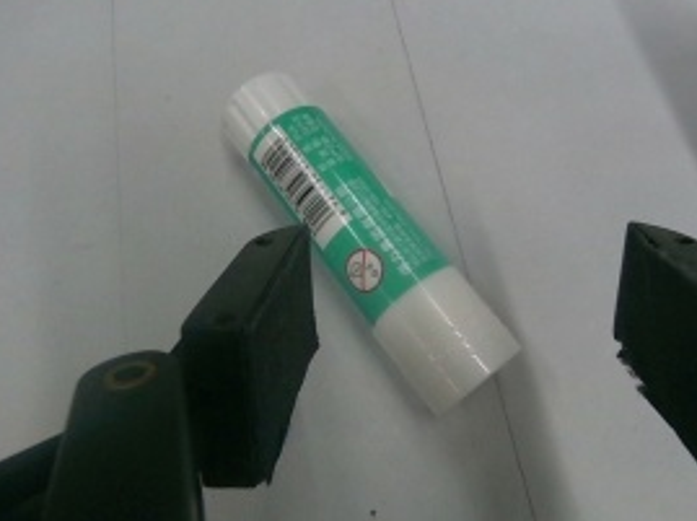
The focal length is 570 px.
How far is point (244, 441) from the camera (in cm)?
7.0
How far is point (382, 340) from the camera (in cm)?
13.3
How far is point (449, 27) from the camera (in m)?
0.19
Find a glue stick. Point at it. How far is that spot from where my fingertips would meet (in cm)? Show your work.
Where the fingertips would meet: pixel (460, 265), depth ≈ 11.2 cm
Glue stick: pixel (449, 343), depth ≈ 12.4 cm
Forward = object depth − fingertip depth = 12.4 − 11.2 = 1.2 cm
Right of the fingertips ≈ -0.1 cm
Down from the fingertips ≈ 1.8 cm
Distance = √(forward² + right² + down²) = √(1.2² + (-0.1)² + 1.8²) = 2.2 cm
